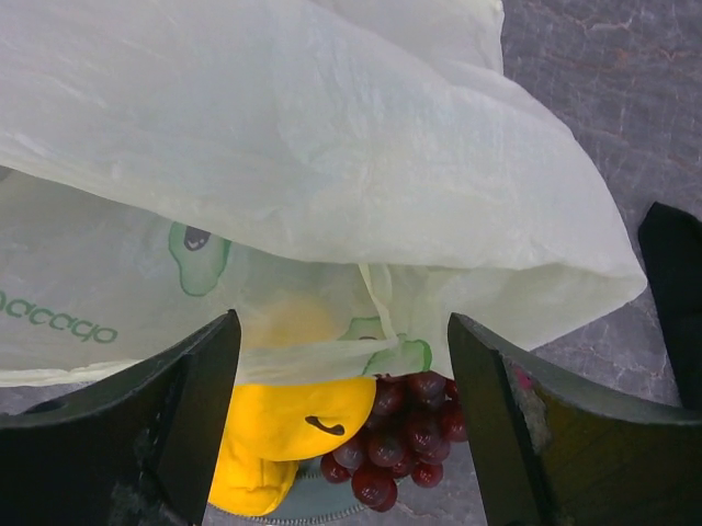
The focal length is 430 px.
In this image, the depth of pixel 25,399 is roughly 0.280 meters.
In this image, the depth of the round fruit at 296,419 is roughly 0.194 meters.
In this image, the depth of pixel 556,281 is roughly 0.184 meters.
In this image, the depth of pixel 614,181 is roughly 0.343 meters.
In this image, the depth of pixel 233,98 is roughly 0.147 meters.
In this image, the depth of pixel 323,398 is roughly 0.192 meters.
